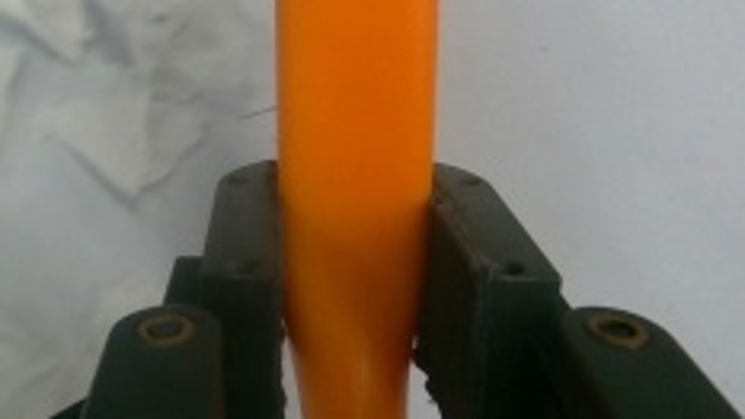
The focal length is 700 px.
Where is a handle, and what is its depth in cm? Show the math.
Position in the image: (356, 39)
Edge pixels: (279, 182), (430, 182)
Apparent size = 430 − 279 = 151 px
Physical size ≈ 2.0 cm
Depth = focal length × physical size ÷ apparent size = 700 × 2.0 ÷ 151 = 9.3 cm
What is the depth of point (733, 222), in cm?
22.6
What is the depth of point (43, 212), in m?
0.204
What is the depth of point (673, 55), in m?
0.240
